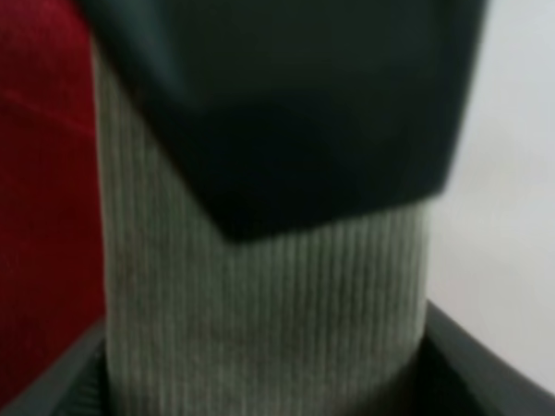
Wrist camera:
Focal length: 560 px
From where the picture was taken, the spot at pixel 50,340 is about 30 cm away.
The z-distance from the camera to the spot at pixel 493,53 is 35 cm.
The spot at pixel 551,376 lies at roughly 38 cm from the camera.
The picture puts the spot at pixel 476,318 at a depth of 39 cm.
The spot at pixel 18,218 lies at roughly 34 cm from the camera.
